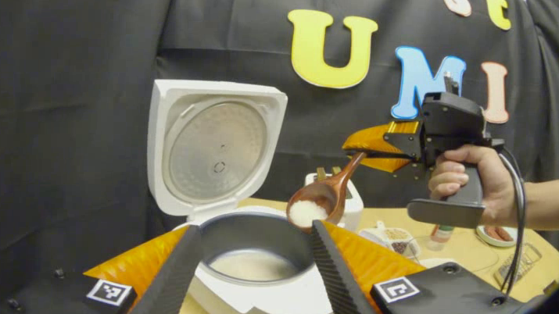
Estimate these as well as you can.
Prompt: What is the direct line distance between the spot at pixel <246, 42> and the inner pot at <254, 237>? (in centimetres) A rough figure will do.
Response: approx. 77 cm

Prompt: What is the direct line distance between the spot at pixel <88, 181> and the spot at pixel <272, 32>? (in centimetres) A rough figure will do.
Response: approx. 89 cm

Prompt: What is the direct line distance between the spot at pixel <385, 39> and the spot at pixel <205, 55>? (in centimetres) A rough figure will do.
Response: approx. 73 cm

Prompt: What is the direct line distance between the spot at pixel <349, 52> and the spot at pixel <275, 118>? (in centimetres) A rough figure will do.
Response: approx. 60 cm

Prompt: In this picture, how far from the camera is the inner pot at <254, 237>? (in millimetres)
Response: approx. 504 mm

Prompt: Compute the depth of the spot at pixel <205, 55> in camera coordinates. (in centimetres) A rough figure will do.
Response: approx. 85 cm

